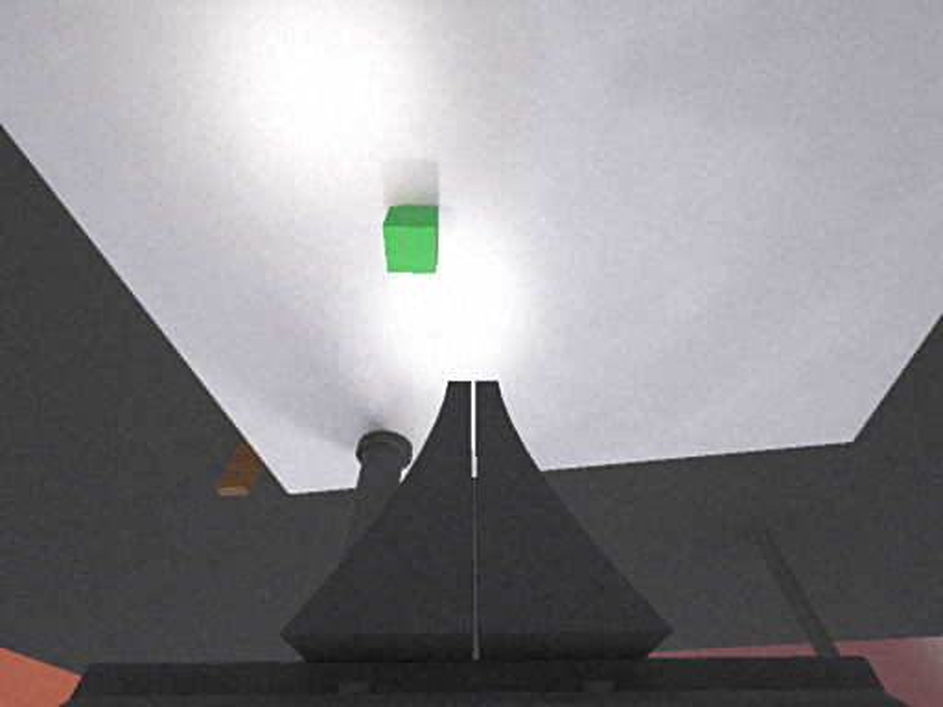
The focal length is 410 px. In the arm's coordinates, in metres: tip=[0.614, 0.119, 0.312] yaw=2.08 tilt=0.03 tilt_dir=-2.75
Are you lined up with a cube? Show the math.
Cube: pixel (411, 240)
Spot straight below the gripper: (468, 134)
Error right in the image: about -0.056 m
Error up in the image: about -0.080 m
Image right, in the arm's axes = (cos(yaw), sin(yaw)) = (cos(2.08), sin(2.08)) = (-0.487, 0.873)
Image up, in the arm's axes = (-sin(yaw), cos(yaw)) = (-0.873, -0.487)
Move = error right * image right + error up * image up = -0.056 * (-0.487, 0.873) + (-0.080) * (-0.873, -0.487) = (0.097, -0.010) m
Goal = tip + move = (0.614, 0.119) + (0.097, -0.010) = (0.711, 0.109) m
Distance to move = sqrt(0.097^2 + (-0.010)^2) = 0.098 m
Lined up (within 0.02 m)? 0.098 >= 0.02, so no
